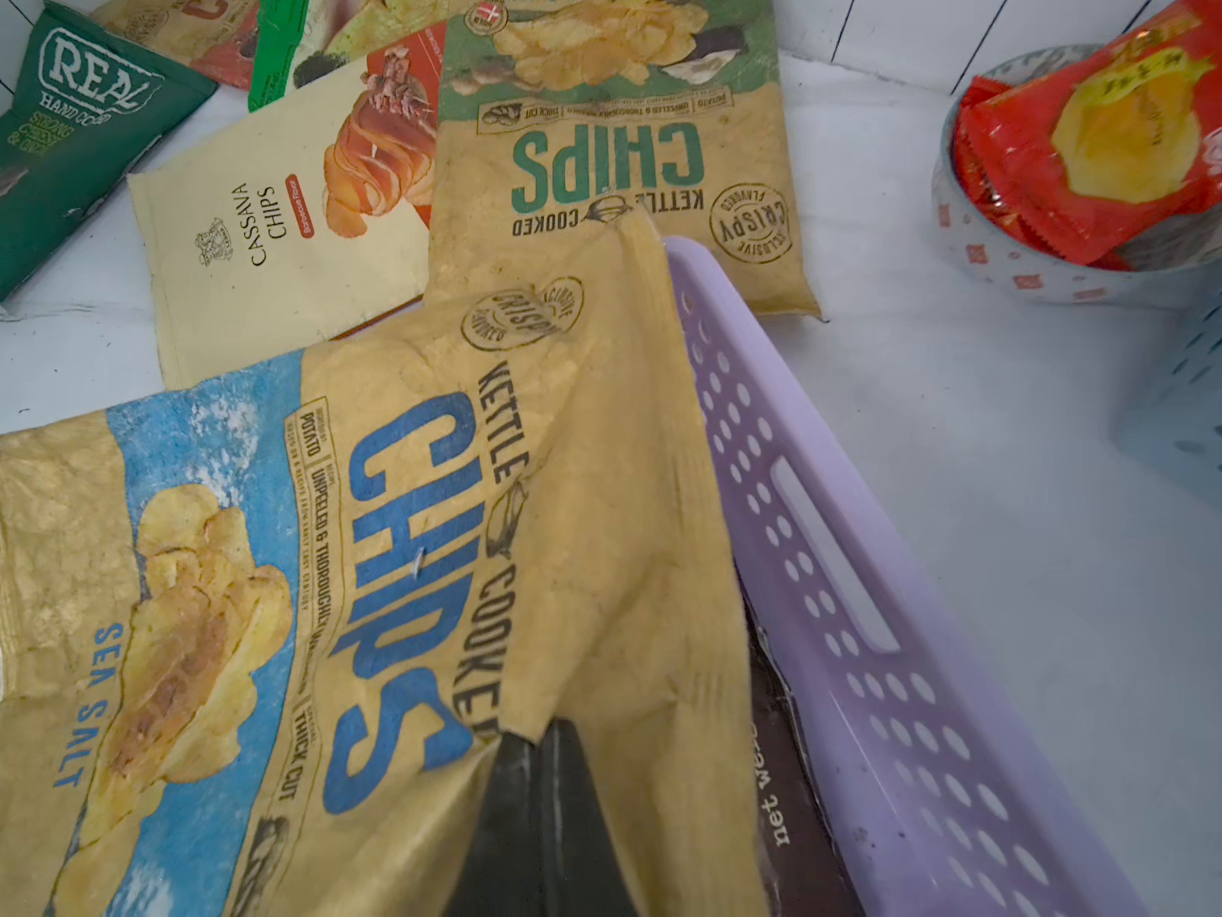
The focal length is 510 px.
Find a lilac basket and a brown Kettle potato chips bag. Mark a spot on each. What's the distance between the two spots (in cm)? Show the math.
Lilac basket: at (964, 835), depth ≈ 16.6 cm
Brown Kettle potato chips bag: at (612, 106), depth ≈ 31.3 cm
Difference across the image ≈ 32.7 cm
Depth difference = 31.3 - 16.6 = 14.7 cm
Total distance = sqrt(difference across the image^2 + depth difference^2) = sqrt(32.7^2 + 14.7^2) = 35.9 cm
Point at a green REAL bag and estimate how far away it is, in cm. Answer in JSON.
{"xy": [103, 93], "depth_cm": 45.8}
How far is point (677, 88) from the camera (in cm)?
30.9
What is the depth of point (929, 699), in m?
0.157
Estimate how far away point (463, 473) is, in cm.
14.2
